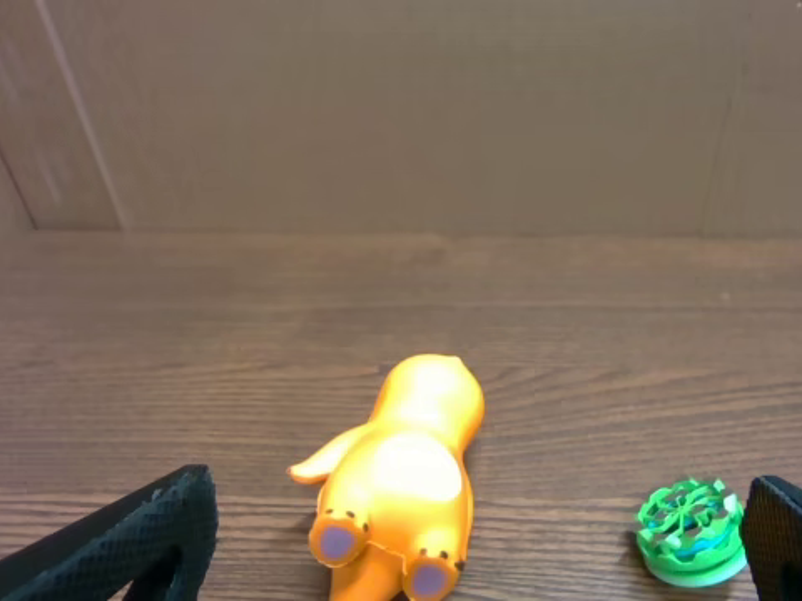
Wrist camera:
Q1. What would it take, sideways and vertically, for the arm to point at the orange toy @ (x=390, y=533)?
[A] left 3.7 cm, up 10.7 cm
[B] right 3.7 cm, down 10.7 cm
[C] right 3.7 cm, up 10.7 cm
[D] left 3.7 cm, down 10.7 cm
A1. D

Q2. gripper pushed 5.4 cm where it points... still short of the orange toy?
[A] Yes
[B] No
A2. A

